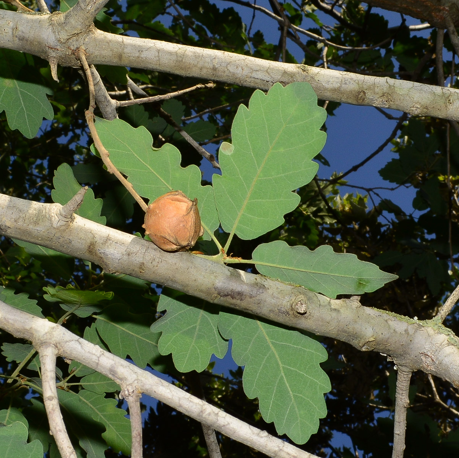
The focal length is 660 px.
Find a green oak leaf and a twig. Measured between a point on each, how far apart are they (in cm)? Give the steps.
Green oak leaf: at (269, 158), depth ≈ 34.5 cm
Twig: at (96, 136), depth ≈ 33.2 cm
Gap in the image plane ≈ 8.8 cm
Depth gap = 34.5 − 33.2 = 1.3 cm
Straight-line distance = √(gap in the image plane² + depth gap²) = √(8.8² + 1.3²) = 8.9 cm
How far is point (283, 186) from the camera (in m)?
0.347
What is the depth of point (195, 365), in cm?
37.6
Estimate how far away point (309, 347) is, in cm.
37.1
